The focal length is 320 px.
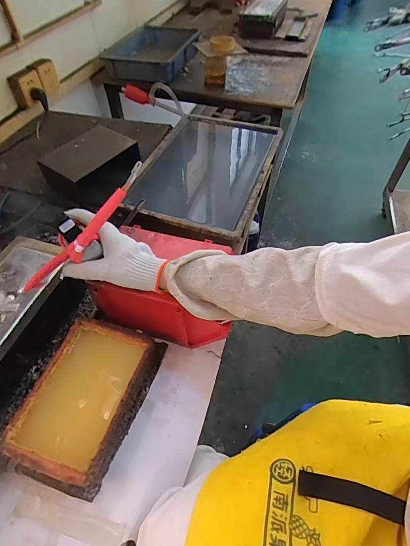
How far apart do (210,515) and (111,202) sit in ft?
1.26

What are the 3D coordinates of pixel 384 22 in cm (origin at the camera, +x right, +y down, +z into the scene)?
(73.0, -102.0, 130.6)

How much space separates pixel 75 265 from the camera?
1.462 feet

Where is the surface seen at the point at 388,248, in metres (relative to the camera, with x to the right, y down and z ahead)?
(0.172, -0.023, 0.301)

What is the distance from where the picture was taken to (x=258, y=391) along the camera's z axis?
1262 millimetres

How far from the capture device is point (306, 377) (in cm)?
127.8

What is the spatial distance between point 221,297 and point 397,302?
0.20 metres

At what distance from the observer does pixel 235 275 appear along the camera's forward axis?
0.40 metres

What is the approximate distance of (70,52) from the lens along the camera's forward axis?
4.549 feet

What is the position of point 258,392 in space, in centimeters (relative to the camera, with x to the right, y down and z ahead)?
(21.1, 46.9, 126.0)

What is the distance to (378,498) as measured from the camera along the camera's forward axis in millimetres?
334

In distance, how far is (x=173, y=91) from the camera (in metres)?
1.29

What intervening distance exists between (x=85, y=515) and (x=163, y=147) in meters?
0.75

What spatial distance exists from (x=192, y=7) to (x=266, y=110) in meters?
1.65

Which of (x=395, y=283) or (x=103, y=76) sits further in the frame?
(x=103, y=76)

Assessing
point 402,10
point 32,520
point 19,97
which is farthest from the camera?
point 402,10

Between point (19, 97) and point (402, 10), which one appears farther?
point (402, 10)

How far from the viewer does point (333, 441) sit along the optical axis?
1.317 feet

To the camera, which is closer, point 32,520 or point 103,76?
point 32,520

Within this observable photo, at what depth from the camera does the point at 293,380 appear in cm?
127.9

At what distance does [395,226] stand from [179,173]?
1694mm

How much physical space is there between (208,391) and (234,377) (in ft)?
2.69

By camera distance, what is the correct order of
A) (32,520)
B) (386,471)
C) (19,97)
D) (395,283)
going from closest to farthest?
(395,283)
(386,471)
(32,520)
(19,97)
